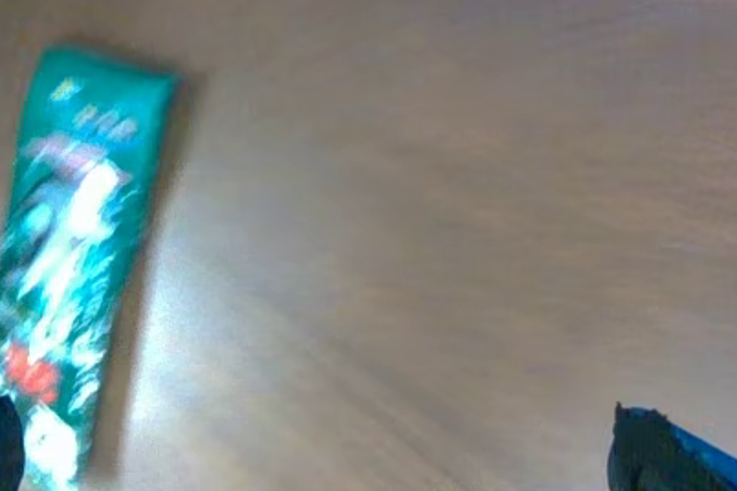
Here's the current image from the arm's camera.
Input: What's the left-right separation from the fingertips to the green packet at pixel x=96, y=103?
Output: left: 5.4 inches
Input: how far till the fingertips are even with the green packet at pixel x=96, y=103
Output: 12.3 inches
